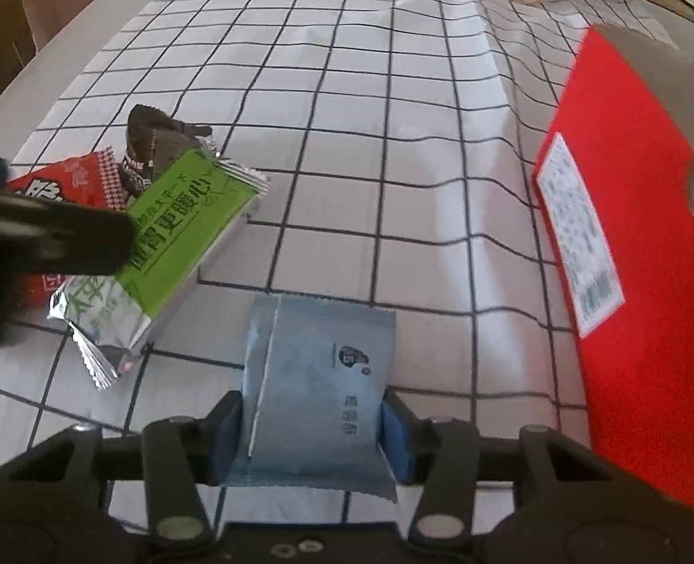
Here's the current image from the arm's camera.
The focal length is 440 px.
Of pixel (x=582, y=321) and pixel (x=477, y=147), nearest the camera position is pixel (x=582, y=321).
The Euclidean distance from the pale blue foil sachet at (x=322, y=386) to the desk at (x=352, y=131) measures 18.3 cm.
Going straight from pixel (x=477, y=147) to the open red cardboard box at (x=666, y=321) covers 15.5 cm.
